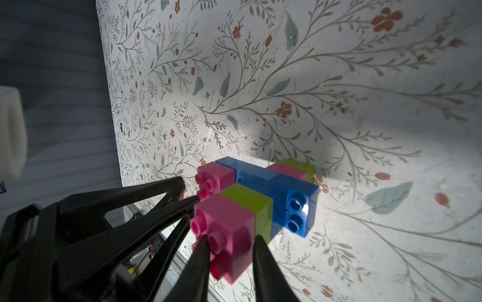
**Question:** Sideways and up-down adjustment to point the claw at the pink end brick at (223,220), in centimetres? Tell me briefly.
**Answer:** Translate 0.6 centimetres left and 1.7 centimetres up.

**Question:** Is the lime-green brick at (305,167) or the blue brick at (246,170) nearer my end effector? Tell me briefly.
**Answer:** It's the blue brick.

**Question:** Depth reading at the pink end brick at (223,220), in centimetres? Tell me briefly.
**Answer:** It's roughly 8.8 centimetres from the lens.

